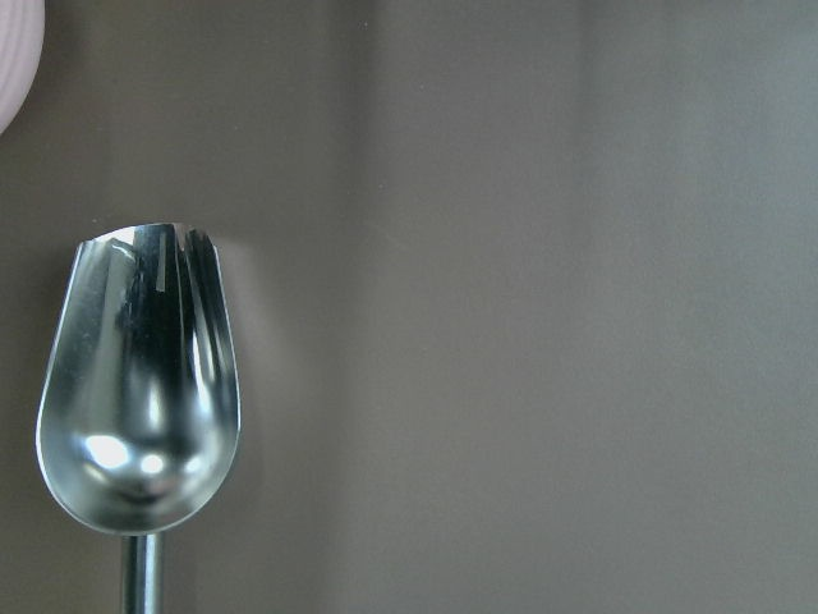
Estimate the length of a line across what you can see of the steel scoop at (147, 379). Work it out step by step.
Real size ~ 14.7 cm
Edges: (118, 534), (176, 225)
Size in the image = sqrt((176 - 118)**2 + (534 - 225)**2) = 314 px
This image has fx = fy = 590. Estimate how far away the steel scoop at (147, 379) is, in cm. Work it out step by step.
Distance from the camera = focal length * real size / size in the image = 590 * 14.7 / 314 = 27.6 cm
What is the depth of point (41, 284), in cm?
30.9
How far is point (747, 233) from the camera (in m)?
0.288
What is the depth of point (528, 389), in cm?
29.9
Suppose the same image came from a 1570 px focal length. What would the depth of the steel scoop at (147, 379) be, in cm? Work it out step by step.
Distance from the camera = focal length * real size / size in the image = 1570 * 14.7 / 314 = 73.5 cm
